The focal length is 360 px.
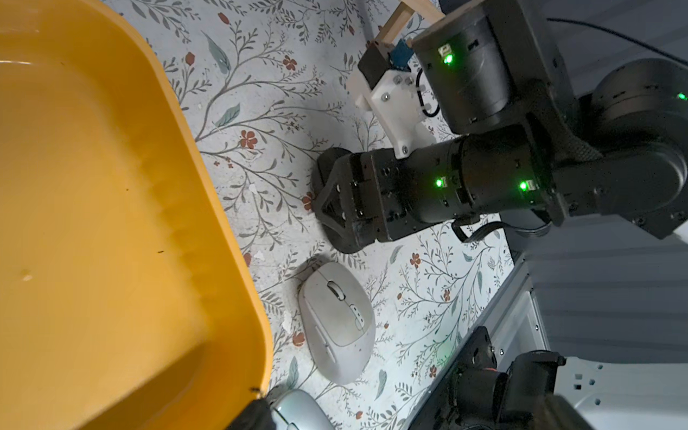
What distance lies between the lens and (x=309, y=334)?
319 millimetres

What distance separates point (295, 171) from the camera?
0.342 m

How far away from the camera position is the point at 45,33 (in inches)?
8.53

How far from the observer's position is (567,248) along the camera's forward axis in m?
0.592

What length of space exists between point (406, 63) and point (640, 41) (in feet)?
1.285

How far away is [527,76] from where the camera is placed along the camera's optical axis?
0.175m

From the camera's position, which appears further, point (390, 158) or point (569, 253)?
point (569, 253)

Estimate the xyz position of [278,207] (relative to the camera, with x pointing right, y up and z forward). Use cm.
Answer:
(-5.4, 0.7, 32.6)

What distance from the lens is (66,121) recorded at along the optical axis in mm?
240

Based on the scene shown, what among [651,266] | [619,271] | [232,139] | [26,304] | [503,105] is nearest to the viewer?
[503,105]

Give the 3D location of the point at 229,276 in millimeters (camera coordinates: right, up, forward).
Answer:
(-67, -35, 236)

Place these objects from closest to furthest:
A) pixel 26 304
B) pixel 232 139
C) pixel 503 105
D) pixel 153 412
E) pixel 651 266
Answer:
pixel 503 105
pixel 26 304
pixel 153 412
pixel 232 139
pixel 651 266

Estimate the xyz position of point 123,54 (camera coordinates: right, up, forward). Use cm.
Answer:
(-11.6, 8.2, 21.7)

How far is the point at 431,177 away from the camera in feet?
0.811

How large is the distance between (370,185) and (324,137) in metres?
0.125

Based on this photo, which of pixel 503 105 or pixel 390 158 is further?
pixel 390 158

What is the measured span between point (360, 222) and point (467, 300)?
0.303 metres

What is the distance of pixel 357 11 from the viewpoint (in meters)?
0.428

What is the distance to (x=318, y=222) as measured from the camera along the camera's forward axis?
351mm

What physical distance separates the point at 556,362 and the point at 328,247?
0.868 feet

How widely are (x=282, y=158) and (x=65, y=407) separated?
20.5 centimetres

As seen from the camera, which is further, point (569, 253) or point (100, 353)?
point (569, 253)

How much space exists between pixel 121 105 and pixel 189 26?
93 millimetres
